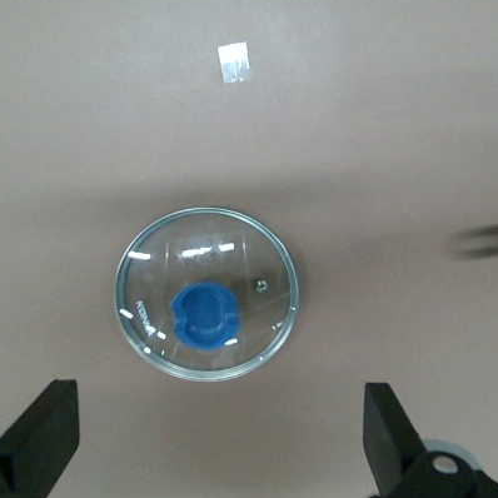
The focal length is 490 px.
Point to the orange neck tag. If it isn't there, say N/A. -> N/A
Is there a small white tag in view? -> yep
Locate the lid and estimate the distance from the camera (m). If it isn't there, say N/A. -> column 250, row 265, 0.45 m
